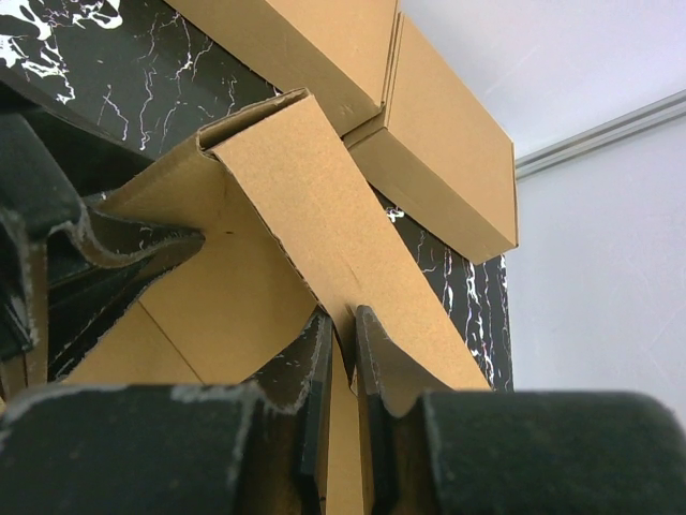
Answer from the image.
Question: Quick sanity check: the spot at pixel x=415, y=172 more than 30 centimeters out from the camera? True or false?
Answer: True.

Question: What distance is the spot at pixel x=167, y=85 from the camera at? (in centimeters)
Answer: 31.4 centimeters.

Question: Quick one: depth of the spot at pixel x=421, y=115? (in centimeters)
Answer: Roughly 44.5 centimeters from the viewpoint.

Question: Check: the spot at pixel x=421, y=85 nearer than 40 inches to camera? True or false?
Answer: True.

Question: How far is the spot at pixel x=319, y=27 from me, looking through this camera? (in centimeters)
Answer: Close to 36.0 centimeters.

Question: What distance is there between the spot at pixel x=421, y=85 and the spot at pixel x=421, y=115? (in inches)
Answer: approx 1.7 inches

